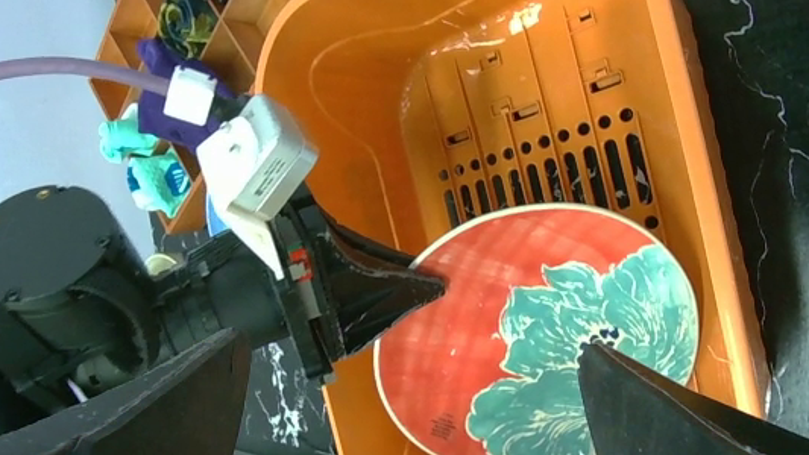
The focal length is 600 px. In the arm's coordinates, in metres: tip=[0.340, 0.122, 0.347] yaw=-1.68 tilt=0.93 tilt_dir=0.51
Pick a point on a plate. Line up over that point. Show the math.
Plate: pixel (548, 281)
Where the gripper would land: (699, 241)
Offset right in the image ≈ -0.077 m
Offset up in the image ≈ -0.026 m
Image right, in the arm's axes = (cos(yaw), sin(yaw)) = (cos(-1.68), sin(-1.68)) = (-0.109, -0.994)
Image up, in the arm's axes = (-sin(yaw), cos(yaw)) = (0.994, -0.109)
Move = offset right · image right + offset up · image up = -0.077 · (-0.109, -0.994) + (-0.026) · (0.994, -0.109) = (-0.017, 0.079) m
New position = tip + move = (0.340, 0.122) + (-0.017, 0.079) = (0.323, 0.201) m
Distance to move = √((-0.017)² + 0.079²) = 0.081 m
Lined up before moving (within 0.02 m)? 0.081 ≥ 0.02, so no
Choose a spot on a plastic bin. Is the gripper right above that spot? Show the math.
Plastic bin: pixel (491, 58)
Where the gripper would land: (699, 241)
Offset right in the image ≈ -0.156 m
Offset up in the image ≈ 0.135 m
Image right, in the arm's axes = (cos(yaw), sin(yaw)) = (cos(-1.68), sin(-1.68)) = (-0.109, -0.994)
Image up, in the arm's axes = (-sin(yaw), cos(yaw)) = (0.994, -0.109)
Move = offset right · image right + offset up · image up = -0.156 · (-0.109, -0.994) + 0.135 · (0.994, -0.109) = (0.151, 0.140) m
New position = tip + move = (0.340, 0.122) + (0.151, 0.140) = (0.491, 0.262) m
Distance to move = √(0.151² + 0.140²) = 0.206 m
Lined up (within 0.02 m)? 0.206 ≥ 0.02, so no
